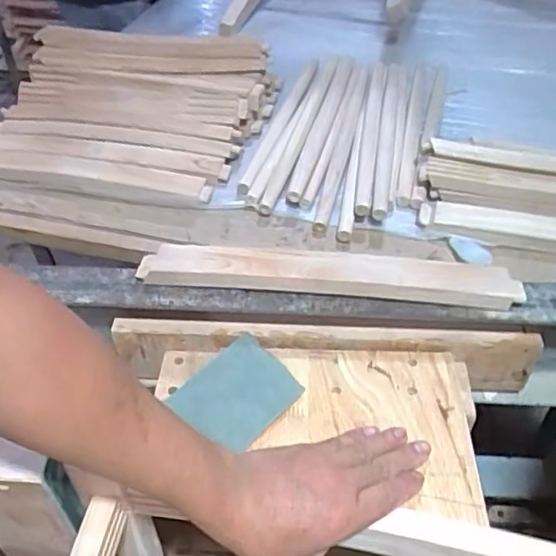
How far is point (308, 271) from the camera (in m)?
0.598
